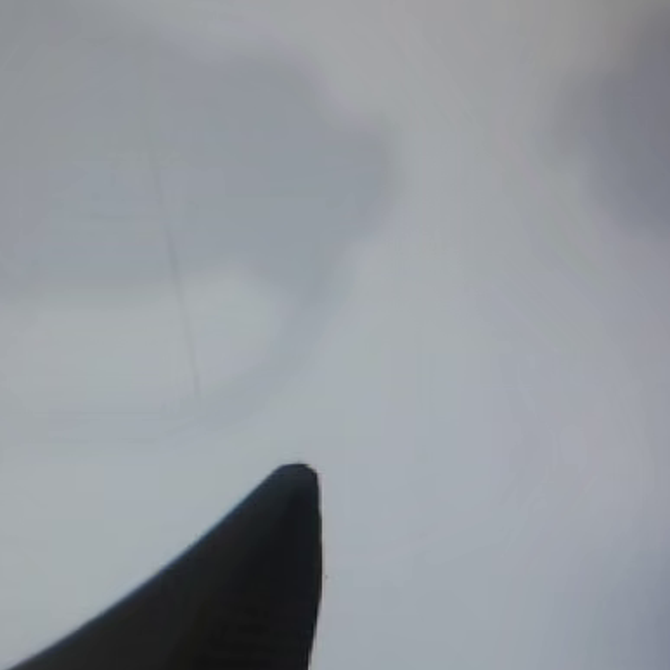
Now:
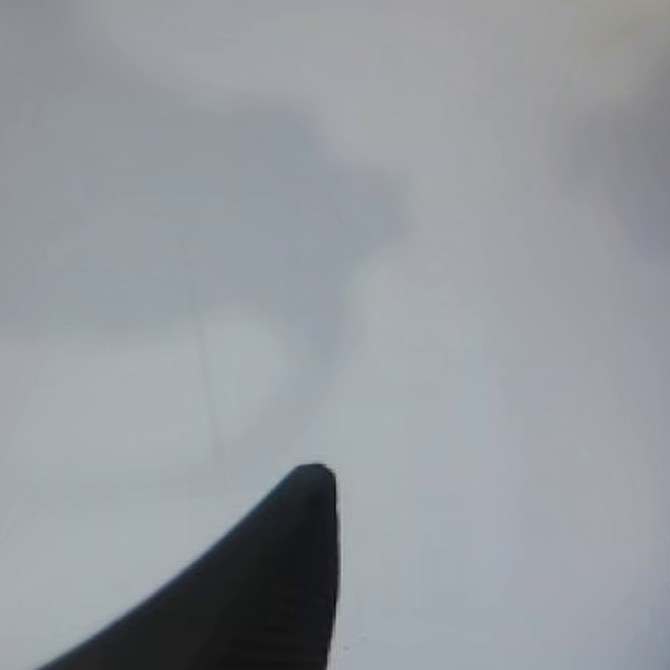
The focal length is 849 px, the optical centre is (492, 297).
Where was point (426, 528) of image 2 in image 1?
[408, 463]
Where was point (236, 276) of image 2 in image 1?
[211, 202]
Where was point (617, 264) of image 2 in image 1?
[606, 195]
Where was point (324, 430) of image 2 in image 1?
[304, 362]
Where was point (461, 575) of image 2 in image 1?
[443, 509]
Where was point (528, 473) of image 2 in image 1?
[513, 408]
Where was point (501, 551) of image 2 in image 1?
[484, 486]
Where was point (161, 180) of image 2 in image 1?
[131, 100]
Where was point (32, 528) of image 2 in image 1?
[2, 459]
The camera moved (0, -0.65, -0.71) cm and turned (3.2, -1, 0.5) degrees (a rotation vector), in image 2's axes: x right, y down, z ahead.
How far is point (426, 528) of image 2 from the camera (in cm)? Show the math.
In image 1: (408, 463)
Lens distortion: small
With the camera's turn undone = (408, 463) rotated by (-3.2, 1, -0.5) degrees = (424, 513)
Parallax in y = 513 - 528 = -15 px
Pixels from centre = 513 - 297 = 216 px
Depth = (focal length * move down - pixels from centre * move ahead) / parallax = (849 * (-0.65) - 216 * (-0.71)) / (-15) = (-551.85 - (-153.36)) / (-15) = -398.49 / (-15) = 26.6 cm
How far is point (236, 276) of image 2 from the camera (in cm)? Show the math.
In image 1: (211, 202)
Lens distortion: small
With the camera's turn undone = (211, 202) rotated by (-3.2, 1, -0.5) degrees = (228, 253)
Parallax in y = 253 - 276 = -23 px
Pixels from centre = 253 - 297 = -44 px
Depth = (focal length * move down - pixels from centre * move ahead) / parallax = (849 * (-0.65) - (-44) * (-0.71)) / (-23) = (-551.85 - 31.24) / (-23) = -583.09 / (-23) = 25.4 cm
